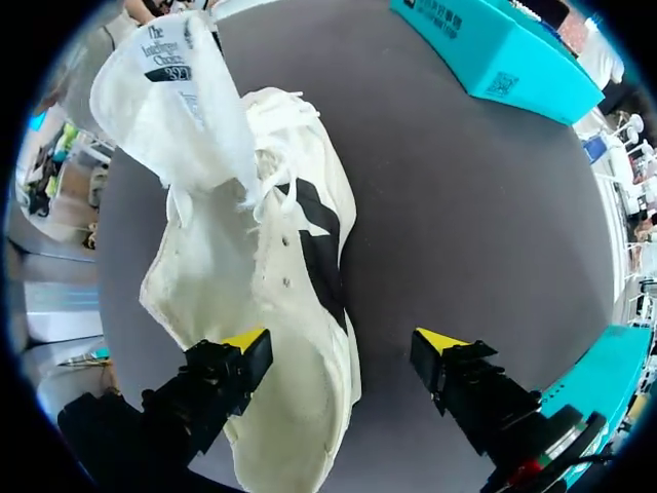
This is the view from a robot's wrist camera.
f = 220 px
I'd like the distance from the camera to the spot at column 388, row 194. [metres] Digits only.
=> 0.18
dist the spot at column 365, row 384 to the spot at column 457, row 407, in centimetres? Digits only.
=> 12
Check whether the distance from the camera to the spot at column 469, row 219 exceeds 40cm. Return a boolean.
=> false
